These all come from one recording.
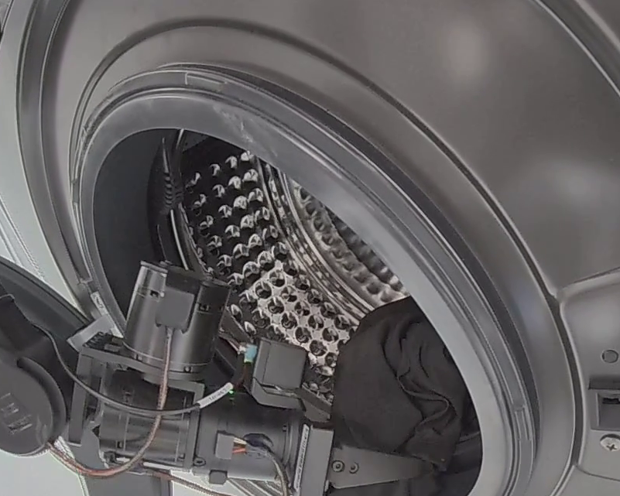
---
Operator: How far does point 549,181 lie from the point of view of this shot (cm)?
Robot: 9 cm
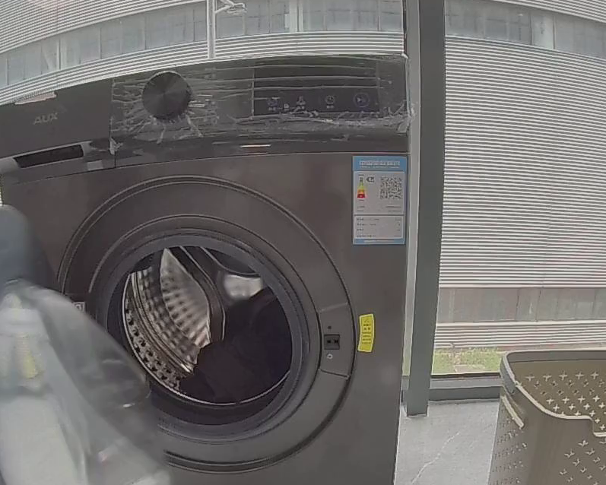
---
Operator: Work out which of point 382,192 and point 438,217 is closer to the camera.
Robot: point 382,192
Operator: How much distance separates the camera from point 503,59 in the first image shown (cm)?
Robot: 8 cm
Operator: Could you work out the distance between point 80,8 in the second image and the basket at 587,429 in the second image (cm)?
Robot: 167 cm
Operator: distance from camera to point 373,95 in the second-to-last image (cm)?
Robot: 11 cm
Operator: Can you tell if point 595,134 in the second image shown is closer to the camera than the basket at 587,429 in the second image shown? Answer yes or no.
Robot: no
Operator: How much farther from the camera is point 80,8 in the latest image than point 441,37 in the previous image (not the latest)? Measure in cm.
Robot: 102 cm
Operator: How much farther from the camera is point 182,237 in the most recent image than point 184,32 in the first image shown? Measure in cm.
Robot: 37 cm
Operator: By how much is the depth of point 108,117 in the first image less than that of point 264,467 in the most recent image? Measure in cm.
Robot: 37 cm
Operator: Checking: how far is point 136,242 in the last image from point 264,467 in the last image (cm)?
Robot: 40 cm
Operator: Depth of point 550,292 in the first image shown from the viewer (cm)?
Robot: 10 cm
